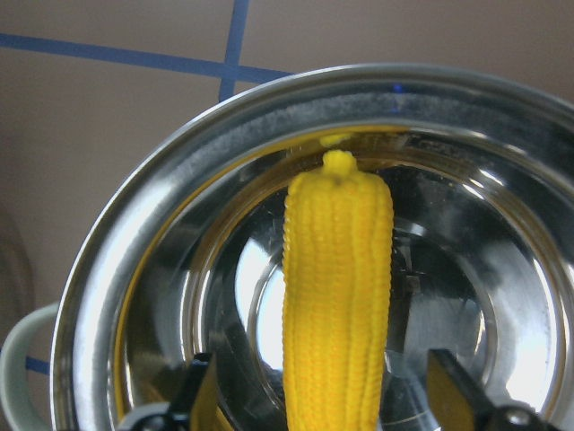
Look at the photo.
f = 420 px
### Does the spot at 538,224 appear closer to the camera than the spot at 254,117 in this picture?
no

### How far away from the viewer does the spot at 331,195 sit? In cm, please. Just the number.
17.6

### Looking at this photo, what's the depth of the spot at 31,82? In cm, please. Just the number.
30.3

